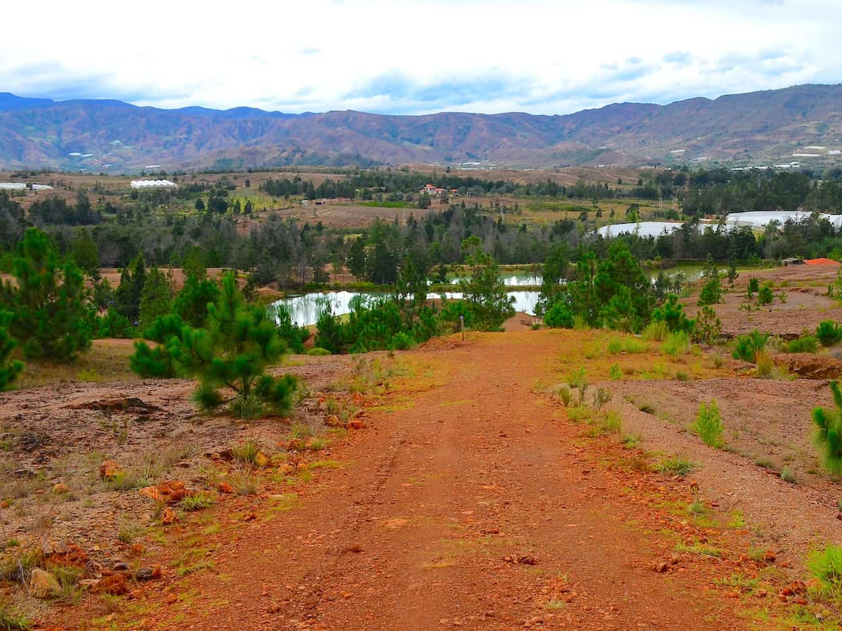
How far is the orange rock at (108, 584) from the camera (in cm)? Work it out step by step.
Opposite edges: (92, 584), (129, 584)
True size ≈ 26.2 cm
Size in pixels = 129 − 92 = 37 px
Focal length ≈ 710 px
Distance = focal length × true size / size in pixels = 710 × 26.2 / 37 = 502.8 cm
